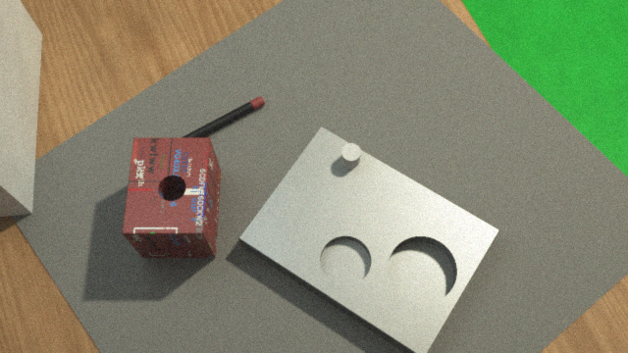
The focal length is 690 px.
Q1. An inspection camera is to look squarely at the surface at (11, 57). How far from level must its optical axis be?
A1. 0°

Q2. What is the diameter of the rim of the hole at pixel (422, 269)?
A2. 1.9 inches

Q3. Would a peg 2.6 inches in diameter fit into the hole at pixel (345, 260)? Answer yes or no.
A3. No

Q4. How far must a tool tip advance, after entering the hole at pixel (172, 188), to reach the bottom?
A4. 1.3 inches

